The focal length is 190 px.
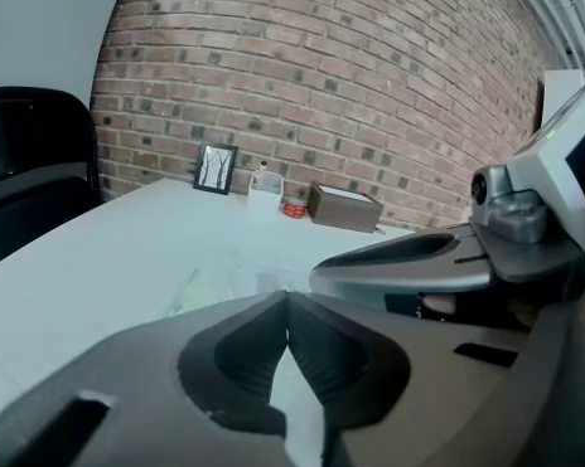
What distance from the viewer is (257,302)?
0.286ft

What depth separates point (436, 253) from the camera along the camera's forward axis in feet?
0.264

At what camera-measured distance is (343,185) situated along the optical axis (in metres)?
0.623

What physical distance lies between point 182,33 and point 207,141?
14.64 inches

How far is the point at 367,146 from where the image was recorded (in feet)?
1.851

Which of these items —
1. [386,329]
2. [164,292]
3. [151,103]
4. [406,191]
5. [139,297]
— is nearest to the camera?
[386,329]

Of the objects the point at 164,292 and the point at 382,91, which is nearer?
the point at 164,292

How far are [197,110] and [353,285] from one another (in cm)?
62.3

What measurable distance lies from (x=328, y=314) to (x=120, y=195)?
2.705ft

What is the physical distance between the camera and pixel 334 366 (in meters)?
0.072

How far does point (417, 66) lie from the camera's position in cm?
43.4

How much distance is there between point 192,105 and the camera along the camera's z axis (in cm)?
44.7

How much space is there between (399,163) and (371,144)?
13.5cm

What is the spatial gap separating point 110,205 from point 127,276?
0.772 feet

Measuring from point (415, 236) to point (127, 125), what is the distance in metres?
0.791

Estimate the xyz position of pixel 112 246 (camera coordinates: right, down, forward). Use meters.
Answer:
(-0.282, 0.032, 0.235)

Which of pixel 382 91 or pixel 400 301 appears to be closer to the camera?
pixel 400 301

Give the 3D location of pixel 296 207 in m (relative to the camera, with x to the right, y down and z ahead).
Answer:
(0.012, -0.073, 0.521)

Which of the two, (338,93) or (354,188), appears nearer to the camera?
(338,93)

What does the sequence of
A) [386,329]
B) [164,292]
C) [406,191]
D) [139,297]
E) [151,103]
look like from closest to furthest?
1. [386,329]
2. [139,297]
3. [164,292]
4. [151,103]
5. [406,191]

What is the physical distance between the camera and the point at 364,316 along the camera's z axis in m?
0.071

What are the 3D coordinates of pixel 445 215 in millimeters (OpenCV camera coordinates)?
(696, -55, 738)

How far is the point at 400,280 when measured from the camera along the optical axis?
0.240 feet
